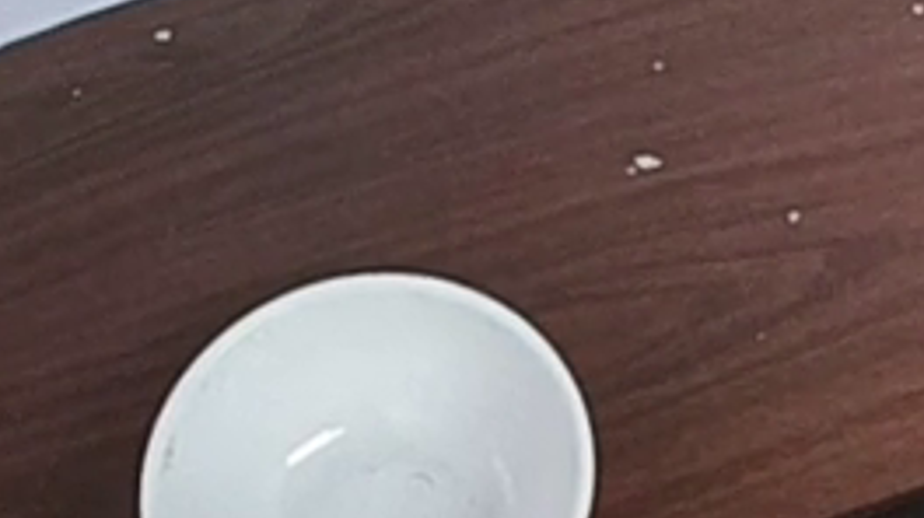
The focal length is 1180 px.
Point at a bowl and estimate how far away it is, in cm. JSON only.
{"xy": [369, 460], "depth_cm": 33.6}
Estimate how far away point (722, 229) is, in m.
0.386
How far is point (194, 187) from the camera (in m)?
0.418
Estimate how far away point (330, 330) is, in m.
0.324
